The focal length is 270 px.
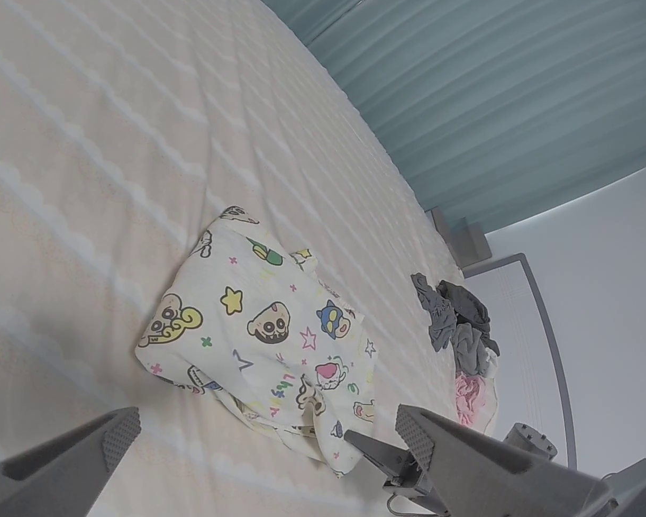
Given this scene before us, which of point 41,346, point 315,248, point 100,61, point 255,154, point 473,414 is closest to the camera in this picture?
point 41,346

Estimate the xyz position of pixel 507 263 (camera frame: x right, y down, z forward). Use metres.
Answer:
(1.219, 0.017, 1.676)

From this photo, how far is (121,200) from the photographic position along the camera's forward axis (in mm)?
199

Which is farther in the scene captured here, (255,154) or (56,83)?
(255,154)

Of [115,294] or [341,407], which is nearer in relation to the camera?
[115,294]

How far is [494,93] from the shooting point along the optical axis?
1266 millimetres

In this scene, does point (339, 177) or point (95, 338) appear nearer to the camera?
point (95, 338)

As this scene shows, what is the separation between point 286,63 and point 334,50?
0.72 m

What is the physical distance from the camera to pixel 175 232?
0.23 metres

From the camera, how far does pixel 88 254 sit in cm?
16.1

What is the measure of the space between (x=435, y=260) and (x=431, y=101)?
2.827 ft

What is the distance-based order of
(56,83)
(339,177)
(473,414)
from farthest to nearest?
(473,414), (339,177), (56,83)

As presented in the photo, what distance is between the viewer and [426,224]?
4.506 ft

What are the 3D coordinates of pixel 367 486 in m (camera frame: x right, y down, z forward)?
(0.082, 0.335, 0.334)

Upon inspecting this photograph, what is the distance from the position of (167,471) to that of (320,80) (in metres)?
1.12

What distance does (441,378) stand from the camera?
0.78 m

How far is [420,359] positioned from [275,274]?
557 millimetres

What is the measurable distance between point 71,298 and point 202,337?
10.2 cm

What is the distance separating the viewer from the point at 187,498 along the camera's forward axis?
150 millimetres

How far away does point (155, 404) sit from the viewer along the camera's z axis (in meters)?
0.16

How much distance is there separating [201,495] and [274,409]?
9.8 cm

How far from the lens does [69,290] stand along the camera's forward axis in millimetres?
140

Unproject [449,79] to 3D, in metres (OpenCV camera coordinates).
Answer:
(0.689, -0.921, 1.262)
